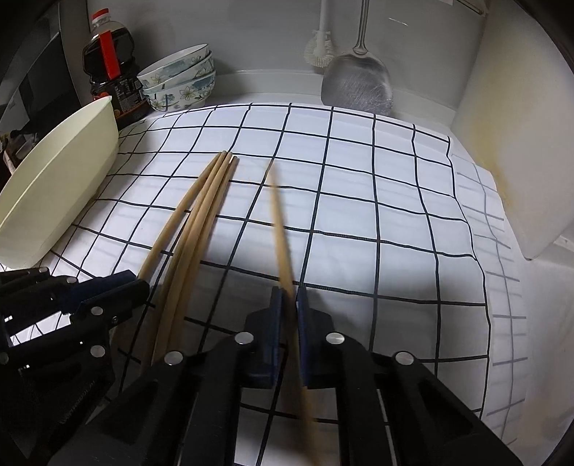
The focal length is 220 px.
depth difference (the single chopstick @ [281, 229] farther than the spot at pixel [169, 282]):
27 mm
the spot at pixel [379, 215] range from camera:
160 mm
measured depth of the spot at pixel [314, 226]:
155 mm
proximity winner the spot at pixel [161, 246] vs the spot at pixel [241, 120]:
The spot at pixel [161, 246]
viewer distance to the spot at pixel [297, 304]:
108 mm
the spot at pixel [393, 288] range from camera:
127 mm
